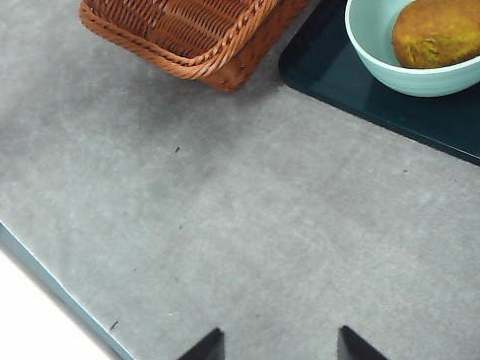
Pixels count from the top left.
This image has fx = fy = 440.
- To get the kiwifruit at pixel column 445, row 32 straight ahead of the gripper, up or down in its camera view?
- Nudge it up.
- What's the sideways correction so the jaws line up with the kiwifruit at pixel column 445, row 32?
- Maybe 11.1cm to the right.
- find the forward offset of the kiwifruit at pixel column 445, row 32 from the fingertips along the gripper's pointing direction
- The kiwifruit at pixel column 445, row 32: 22.4cm.
